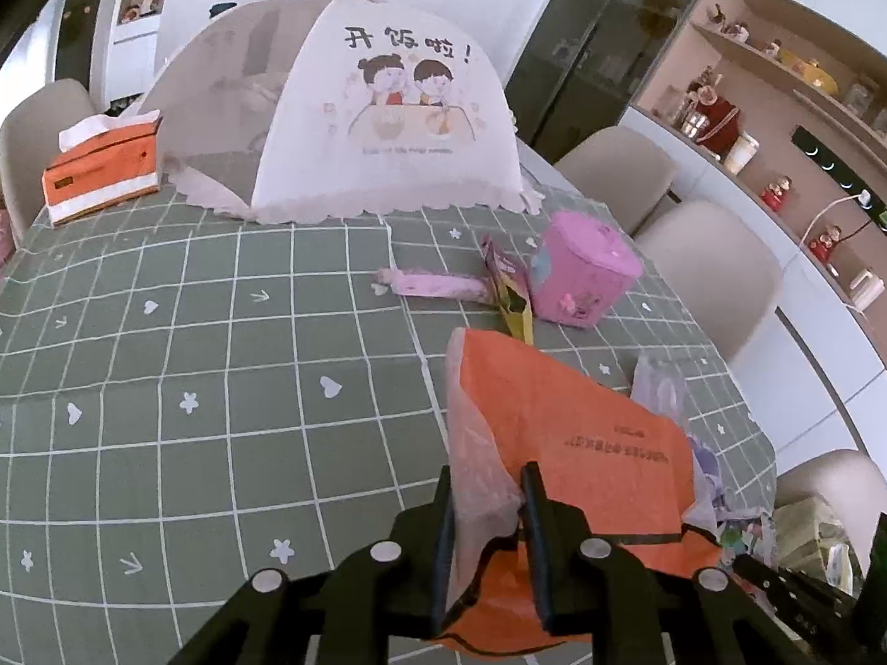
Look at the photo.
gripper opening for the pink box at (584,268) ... 8.8cm.
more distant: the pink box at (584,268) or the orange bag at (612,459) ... The pink box.
